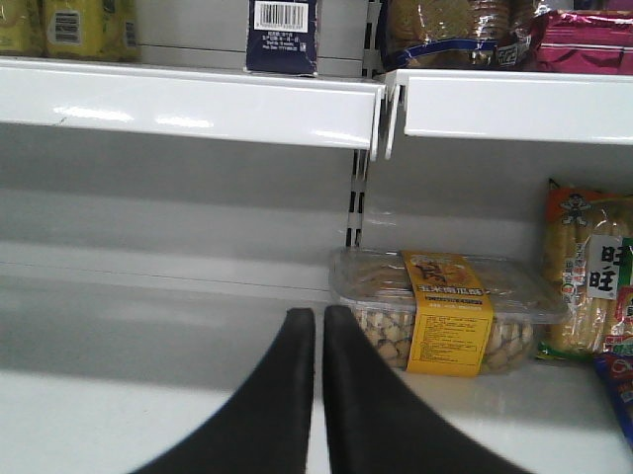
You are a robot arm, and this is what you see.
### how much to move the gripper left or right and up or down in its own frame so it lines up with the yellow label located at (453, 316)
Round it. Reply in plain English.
In the end effector's frame, pointing the fingers straight at the yellow label located at (453, 316) calls for a shift of 14 cm right and 18 cm down.

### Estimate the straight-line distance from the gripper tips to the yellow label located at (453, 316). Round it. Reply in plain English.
The gap between the jaw tips and the yellow label located at (453, 316) is about 38 cm.

